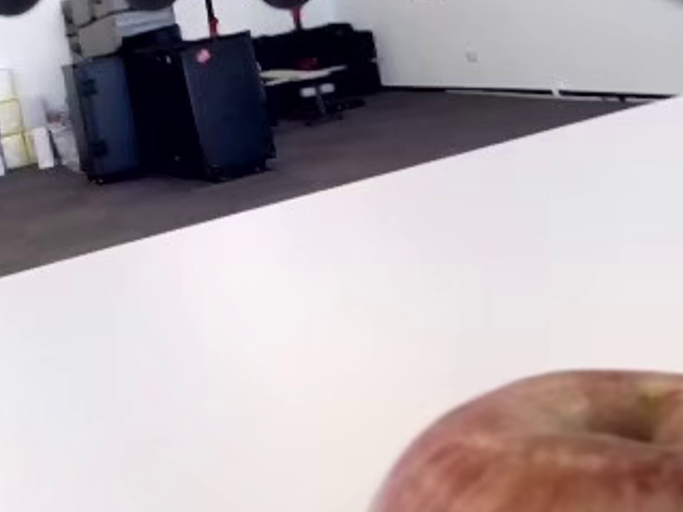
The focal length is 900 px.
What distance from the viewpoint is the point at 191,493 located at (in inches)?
10.13

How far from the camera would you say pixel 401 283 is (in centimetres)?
41.6

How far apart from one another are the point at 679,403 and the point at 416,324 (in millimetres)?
240

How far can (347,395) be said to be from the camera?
30.7 cm

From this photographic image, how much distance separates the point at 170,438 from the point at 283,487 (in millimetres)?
61

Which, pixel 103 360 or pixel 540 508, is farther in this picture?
pixel 103 360

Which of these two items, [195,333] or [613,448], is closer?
[613,448]

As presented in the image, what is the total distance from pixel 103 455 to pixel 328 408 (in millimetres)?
77

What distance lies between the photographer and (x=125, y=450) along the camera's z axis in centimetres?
29.1

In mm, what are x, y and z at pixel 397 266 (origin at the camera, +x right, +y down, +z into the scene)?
(27, 5, 442)

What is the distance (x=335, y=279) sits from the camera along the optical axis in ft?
1.45

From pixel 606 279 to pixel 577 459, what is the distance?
0.28 metres

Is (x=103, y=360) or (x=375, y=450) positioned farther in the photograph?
(x=103, y=360)

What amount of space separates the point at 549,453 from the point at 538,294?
0.891ft

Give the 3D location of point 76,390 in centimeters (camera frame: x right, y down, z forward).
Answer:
(-10.7, 5.5, 35.0)

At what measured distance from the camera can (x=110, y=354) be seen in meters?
0.39

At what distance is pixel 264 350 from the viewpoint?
0.36m

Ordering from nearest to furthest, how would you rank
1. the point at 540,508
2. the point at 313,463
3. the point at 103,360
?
the point at 540,508 < the point at 313,463 < the point at 103,360

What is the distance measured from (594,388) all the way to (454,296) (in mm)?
255

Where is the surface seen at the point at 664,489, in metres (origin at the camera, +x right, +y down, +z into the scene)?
(0.039, 0.028, 0.098)

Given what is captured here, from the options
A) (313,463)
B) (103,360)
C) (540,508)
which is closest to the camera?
(540,508)

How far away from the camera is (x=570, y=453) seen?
0.11 m

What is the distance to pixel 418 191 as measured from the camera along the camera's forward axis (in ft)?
1.95
